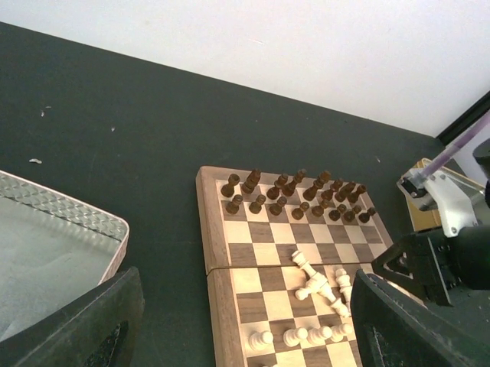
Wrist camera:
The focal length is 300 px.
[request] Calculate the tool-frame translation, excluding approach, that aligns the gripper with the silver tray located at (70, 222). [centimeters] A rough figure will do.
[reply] 19 cm left; 10 cm down
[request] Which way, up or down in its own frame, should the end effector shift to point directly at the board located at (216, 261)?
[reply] down
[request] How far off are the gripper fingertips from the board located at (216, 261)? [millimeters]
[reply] 234 mm
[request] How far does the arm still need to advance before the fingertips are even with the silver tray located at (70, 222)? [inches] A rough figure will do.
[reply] 7 in
